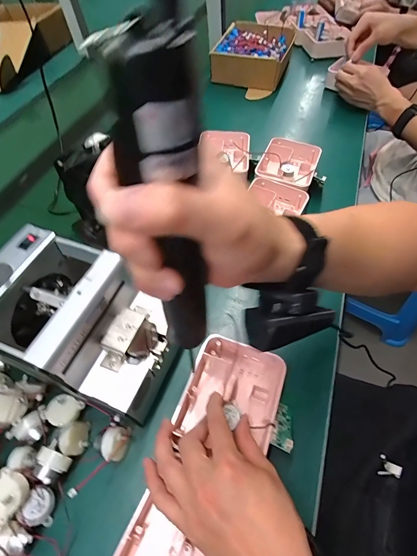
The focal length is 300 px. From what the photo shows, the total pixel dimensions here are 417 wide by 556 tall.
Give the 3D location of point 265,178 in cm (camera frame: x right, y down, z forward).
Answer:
(9.8, -17.0, 51.8)

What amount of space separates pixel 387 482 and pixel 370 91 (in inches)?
28.82

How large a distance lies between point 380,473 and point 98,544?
347mm

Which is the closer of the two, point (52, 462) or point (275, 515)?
point (275, 515)

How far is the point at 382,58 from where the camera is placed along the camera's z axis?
1164mm

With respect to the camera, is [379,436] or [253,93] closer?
[379,436]

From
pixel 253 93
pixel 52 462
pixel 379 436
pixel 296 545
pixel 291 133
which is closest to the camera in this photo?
pixel 296 545

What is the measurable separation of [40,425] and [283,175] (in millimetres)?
511

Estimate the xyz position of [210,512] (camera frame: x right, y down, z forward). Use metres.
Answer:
(0.002, 0.179, 0.232)

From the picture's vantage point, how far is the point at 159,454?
0.910ft

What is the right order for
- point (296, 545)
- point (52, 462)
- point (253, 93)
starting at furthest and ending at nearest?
point (253, 93) → point (52, 462) → point (296, 545)

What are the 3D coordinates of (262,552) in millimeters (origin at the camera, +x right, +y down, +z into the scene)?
(39, 197, 218)

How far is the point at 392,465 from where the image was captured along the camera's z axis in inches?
15.36

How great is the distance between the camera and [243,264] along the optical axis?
16.8 centimetres

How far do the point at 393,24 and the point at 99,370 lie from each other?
885mm

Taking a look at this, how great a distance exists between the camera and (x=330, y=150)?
28.20 inches

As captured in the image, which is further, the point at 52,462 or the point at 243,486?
the point at 52,462

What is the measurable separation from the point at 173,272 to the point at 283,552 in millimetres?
219

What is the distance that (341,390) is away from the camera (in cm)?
40.6

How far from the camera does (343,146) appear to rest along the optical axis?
27.97 inches

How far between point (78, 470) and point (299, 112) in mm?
800

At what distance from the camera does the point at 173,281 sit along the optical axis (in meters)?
0.175

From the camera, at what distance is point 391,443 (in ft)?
1.245
